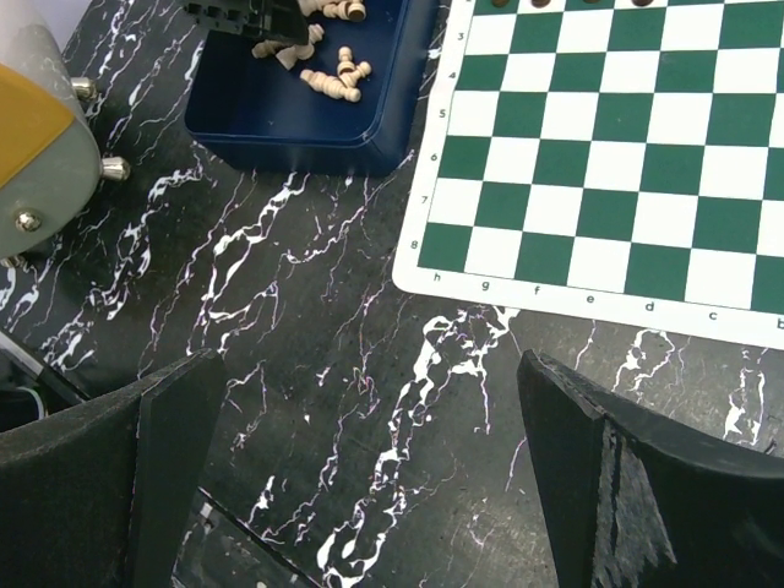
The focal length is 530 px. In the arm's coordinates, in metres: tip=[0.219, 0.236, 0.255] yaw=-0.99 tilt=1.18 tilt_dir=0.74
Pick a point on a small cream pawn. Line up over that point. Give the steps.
Small cream pawn: pixel (363, 67)
Spot straight below the gripper: (506, 413)
Gap right in the image ≈ -0.100 m
Gap up in the image ≈ 0.293 m
Image right, in the arm's axes = (cos(yaw), sin(yaw)) = (cos(-0.99), sin(-0.99)) = (0.549, -0.836)
Image up, in the arm's axes = (-sin(yaw), cos(yaw)) = (0.836, 0.549)
Move = gap right × image right + gap up × image up = -0.100 × (0.549, -0.836) + 0.293 × (0.836, 0.549) = (0.190, 0.244) m
New position = tip + move = (0.219, 0.236) + (0.190, 0.244) = (0.409, 0.480) m
Length of the move = √(0.190² + 0.244²) = 0.309 m
Lined up to begin with (within 0.02 m)? 0.309 ≥ 0.02, so no
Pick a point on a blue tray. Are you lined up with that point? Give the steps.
Blue tray: pixel (237, 92)
Spot straight below the gripper: (506, 413)
Gap right in the image ≈ -0.233 m
Gap up in the image ≈ 0.307 m
Image right, in the arm's axes = (cos(yaw), sin(yaw)) = (cos(-0.99), sin(-0.99)) = (0.549, -0.836)
Image up, in the arm's axes = (-sin(yaw), cos(yaw)) = (0.836, 0.549)
Move = gap right × image right + gap up × image up = -0.233 × (0.549, -0.836) + 0.307 × (0.836, 0.549) = (0.129, 0.363) m
New position = tip + move = (0.219, 0.236) + (0.129, 0.363) = (0.348, 0.599) m
Length of the move = √(0.129² + 0.363²) = 0.385 m
Lined up (within 0.02 m)? 0.385 ≥ 0.02, so no
